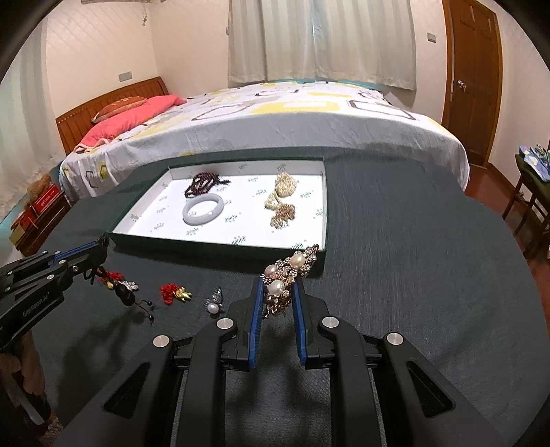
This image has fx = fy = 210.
The point at (x=305, y=396) vs the point at (x=239, y=353), which is nearer the lens? Answer: the point at (x=239, y=353)
The point at (x=429, y=228) or the point at (x=323, y=90), which one's closer? Answer: the point at (x=429, y=228)
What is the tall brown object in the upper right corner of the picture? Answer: It is a wooden door.
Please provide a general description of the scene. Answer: The photo shows a bedroom in which a dark-covered table stands in front of a bed. Small ornamental items lie on the table and in a shallow white tray with dark sides, while black and blue gripper parts reach in from the bottom and left edges. Pale curtains hang at the back of the room.
What depth does the camera see the brooch at (x=287, y=275) at in millimeters? Roughly is fine. Answer: 115 millimetres
what depth is the point at (x=423, y=121) at
I need it in millimeters. Roughly is fine. Answer: 466 millimetres
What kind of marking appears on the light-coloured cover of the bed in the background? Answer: A printed pattern with yellow shapes
